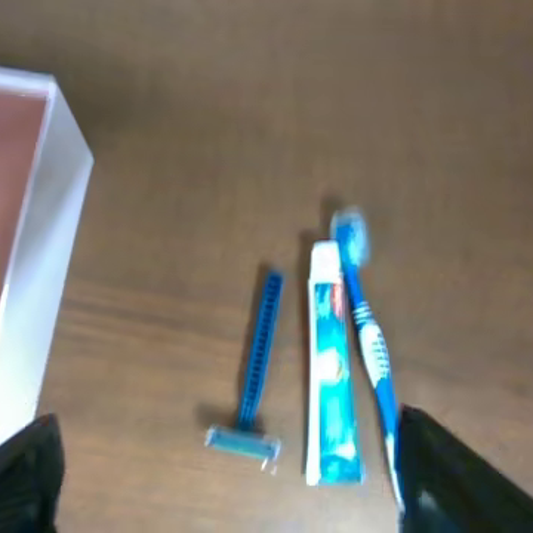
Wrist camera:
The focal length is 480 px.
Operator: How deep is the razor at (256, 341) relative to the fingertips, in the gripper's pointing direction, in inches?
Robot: 7.4 in
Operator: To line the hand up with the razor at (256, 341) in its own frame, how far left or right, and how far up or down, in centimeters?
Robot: right: 2.8 cm; down: 10.1 cm
